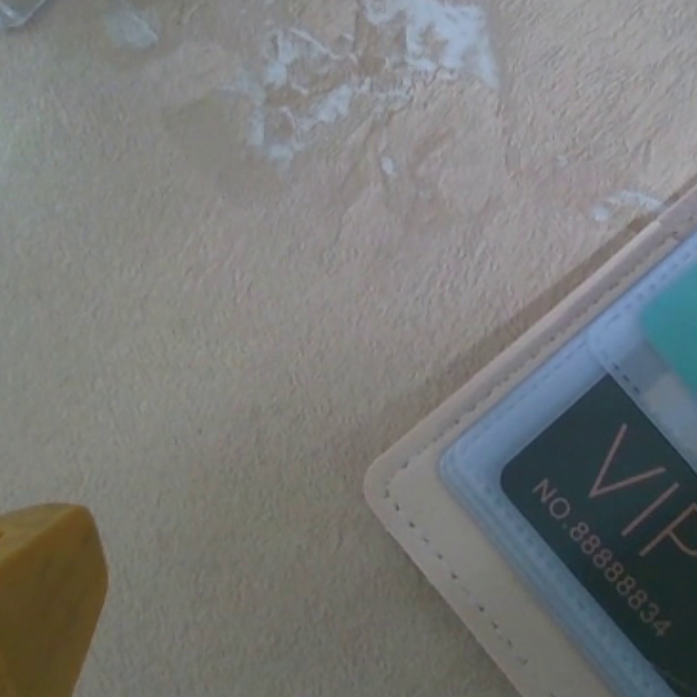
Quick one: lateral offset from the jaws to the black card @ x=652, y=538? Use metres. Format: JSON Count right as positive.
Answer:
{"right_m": 0.027}
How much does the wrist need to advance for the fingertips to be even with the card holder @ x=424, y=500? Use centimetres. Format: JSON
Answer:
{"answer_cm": 1.5}
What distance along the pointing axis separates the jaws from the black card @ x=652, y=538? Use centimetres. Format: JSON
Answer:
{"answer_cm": 0.7}
